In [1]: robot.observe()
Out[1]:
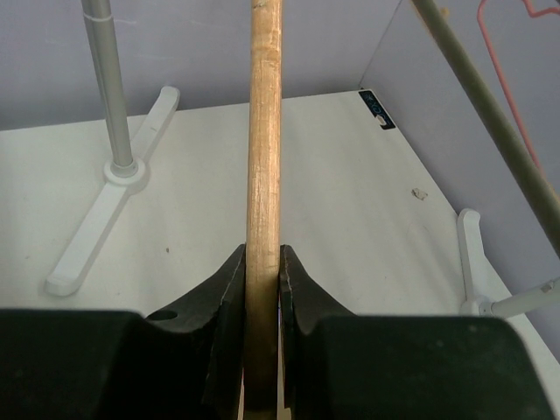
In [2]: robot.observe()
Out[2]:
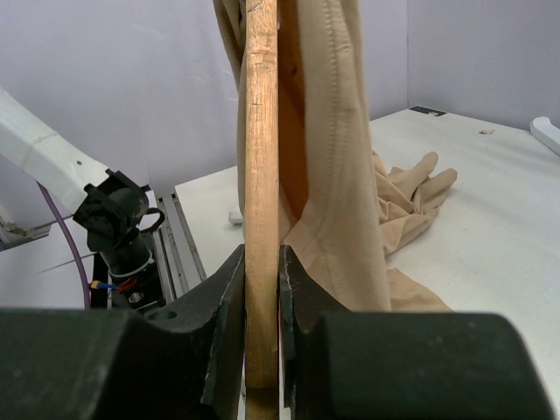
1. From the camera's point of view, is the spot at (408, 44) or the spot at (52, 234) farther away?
The spot at (408, 44).
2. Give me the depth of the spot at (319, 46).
6.1 inches.
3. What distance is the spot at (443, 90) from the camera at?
34.1 inches.
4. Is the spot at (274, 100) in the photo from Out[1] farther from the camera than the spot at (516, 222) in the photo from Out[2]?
No.
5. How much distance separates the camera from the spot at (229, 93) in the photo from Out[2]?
30.9 inches.
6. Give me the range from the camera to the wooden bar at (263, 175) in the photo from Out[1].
4.4 inches.
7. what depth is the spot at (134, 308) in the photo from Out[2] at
17.9 inches.
